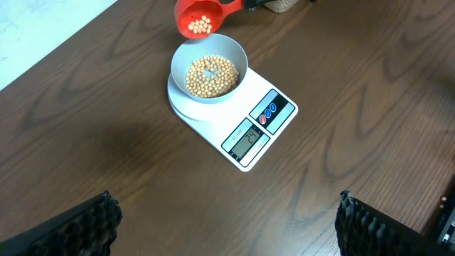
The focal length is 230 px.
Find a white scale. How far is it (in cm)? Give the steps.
Pixel: (240, 124)
Edge pixels: (200, 134), (254, 71)
Size in pixels = √((254 - 200)² + (134 - 71)²) = 83 px
Real size ≈ 15.3 cm
Depth = focal length × real size / size in pixels = 230 × 15.3 / 83 = 42.4 cm
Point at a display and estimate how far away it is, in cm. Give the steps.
Pixel: (240, 148)
Edge pixels: (236, 154), (256, 131)
Size in pixels = √((256 - 236)² + (154 - 131)²) = 30 px
Real size ≈ 5.1 cm
Depth = focal length × real size / size in pixels = 230 × 5.1 / 30 = 39.1 cm
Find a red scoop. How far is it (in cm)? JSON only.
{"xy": [190, 15], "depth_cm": 29.6}
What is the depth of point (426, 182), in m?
0.378
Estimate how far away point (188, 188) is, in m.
0.382
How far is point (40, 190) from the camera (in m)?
0.384
